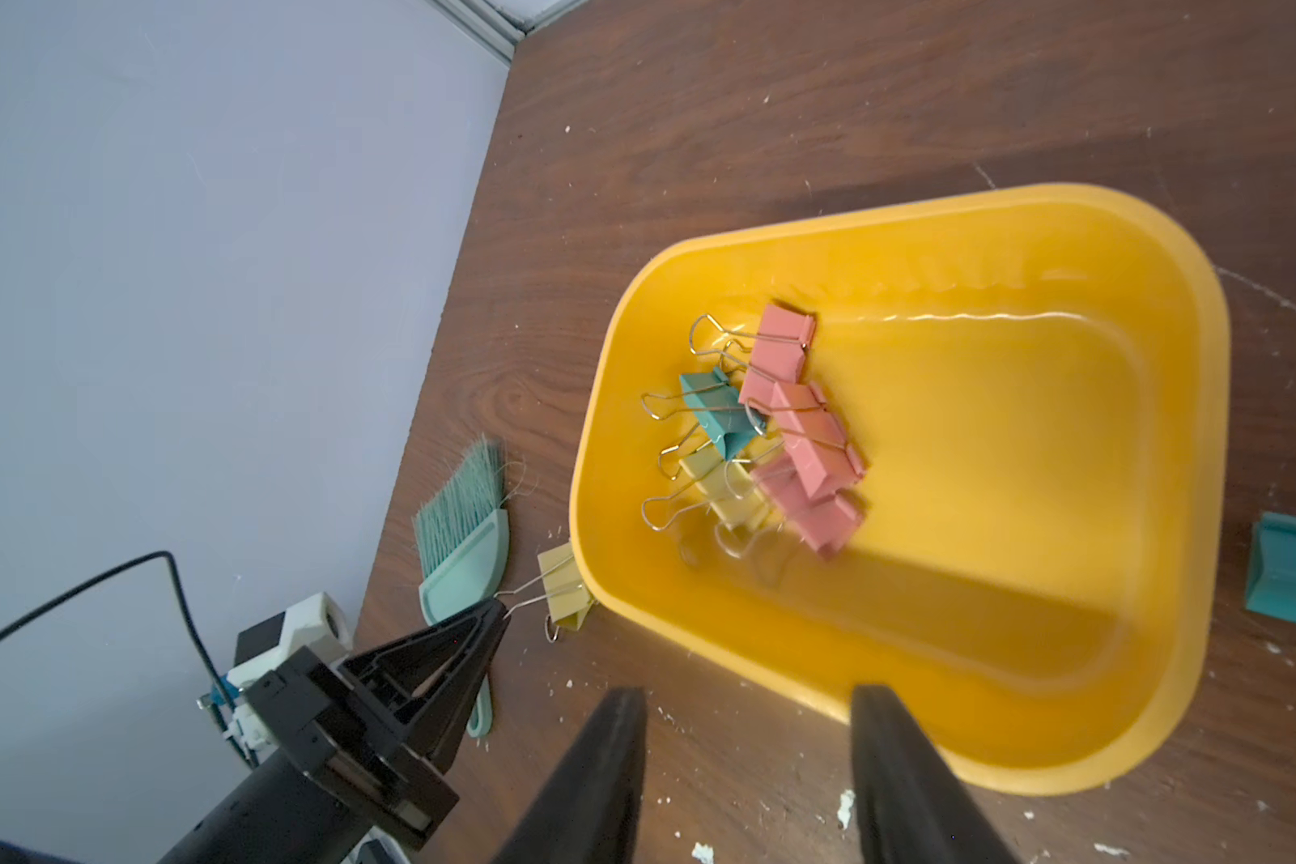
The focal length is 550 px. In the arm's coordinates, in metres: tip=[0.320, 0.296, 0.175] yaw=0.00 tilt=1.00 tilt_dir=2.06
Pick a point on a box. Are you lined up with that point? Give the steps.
Box: pixel (1217, 392)
Where the gripper would land if lowered vertically: (949, 679)
Gap right in the image ~ 0.089 m
Gap up in the image ~ 0.067 m
Image right, in the arm's axes = (cos(yaw), sin(yaw)) = (cos(0.00), sin(0.00)) = (1.000, 0.000)
Image up, in the arm's axes = (-sin(yaw), cos(yaw)) = (0.000, 1.000)
Move = gap right * image right + gap up * image up = 0.089 * (1.000, 0.000) + 0.067 * (0.000, 1.000) = (0.089, 0.067) m
Goal = tip + move = (0.320, 0.296) + (0.089, 0.067) = (0.409, 0.363) m
Distance to move = sqrt(0.089**2 + 0.067**2) = 0.111 m
Lined up (within 0.02 m)? 0.111 >= 0.02, so no
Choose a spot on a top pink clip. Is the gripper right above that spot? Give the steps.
Top pink clip: pixel (816, 433)
Where the gripper would land if lowered vertically: (949, 679)
Gap right in the image ~ -0.045 m
Gap up in the image ~ 0.096 m
Image right, in the arm's axes = (cos(yaw), sin(yaw)) = (cos(0.00), sin(0.00)) = (1.000, 0.000)
Image up, in the arm's axes = (-sin(yaw), cos(yaw)) = (0.000, 1.000)
Move = gap right * image right + gap up * image up = -0.045 * (1.000, 0.000) + 0.096 * (0.000, 1.000) = (-0.045, 0.096) m
Goal = tip + move = (0.320, 0.296) + (-0.045, 0.096) = (0.275, 0.392) m
Distance to move = sqrt((-0.045)**2 + 0.096**2) = 0.106 m
Lined up (within 0.02 m)? 0.106 >= 0.02, so no
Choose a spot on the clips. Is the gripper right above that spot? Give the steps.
Clips: pixel (717, 413)
Where the gripper would land if lowered vertically: (949, 679)
Gap right in the image ~ -0.102 m
Gap up in the image ~ 0.118 m
Image right, in the arm's axes = (cos(yaw), sin(yaw)) = (cos(0.00), sin(0.00)) = (1.000, 0.000)
Image up, in the arm's axes = (-sin(yaw), cos(yaw)) = (0.000, 1.000)
Move = gap right * image right + gap up * image up = -0.102 * (1.000, 0.000) + 0.118 * (0.000, 1.000) = (-0.102, 0.118) m
Goal = tip + move = (0.320, 0.296) + (-0.102, 0.118) = (0.218, 0.414) m
Distance to move = sqrt((-0.102)**2 + 0.118**2) = 0.156 m
Lined up (within 0.02 m)? 0.156 >= 0.02, so no
